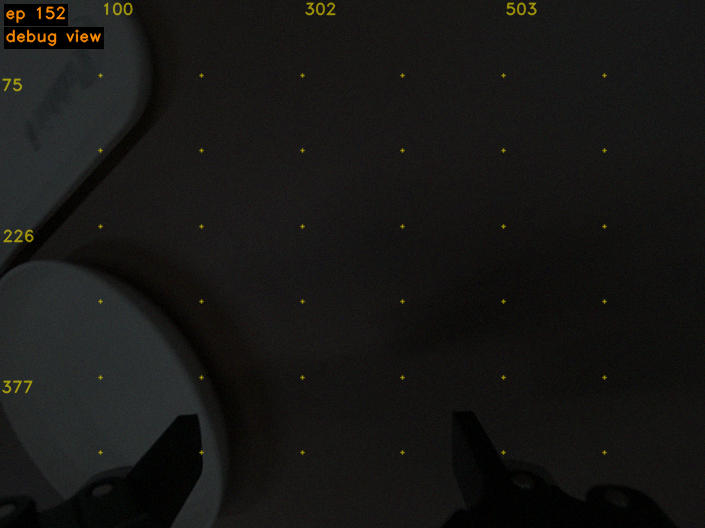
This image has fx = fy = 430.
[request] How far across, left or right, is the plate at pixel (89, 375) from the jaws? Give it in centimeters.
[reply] From here, 17.2 cm to the left.
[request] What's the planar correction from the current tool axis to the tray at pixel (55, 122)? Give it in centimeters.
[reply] Go 15.1 cm to the left and 12.9 cm up.
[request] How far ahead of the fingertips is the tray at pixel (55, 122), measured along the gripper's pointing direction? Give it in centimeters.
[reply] 8.2 cm along the approach axis.
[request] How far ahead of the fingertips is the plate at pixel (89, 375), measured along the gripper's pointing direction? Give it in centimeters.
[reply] Roughly 12.8 cm.
